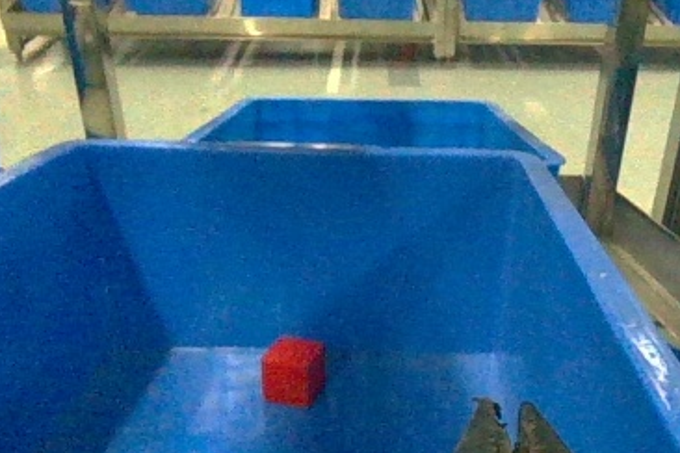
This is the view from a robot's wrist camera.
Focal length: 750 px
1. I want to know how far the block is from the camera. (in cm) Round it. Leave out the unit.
52
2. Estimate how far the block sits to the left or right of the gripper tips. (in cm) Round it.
12 to the left
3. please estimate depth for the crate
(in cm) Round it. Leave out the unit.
28
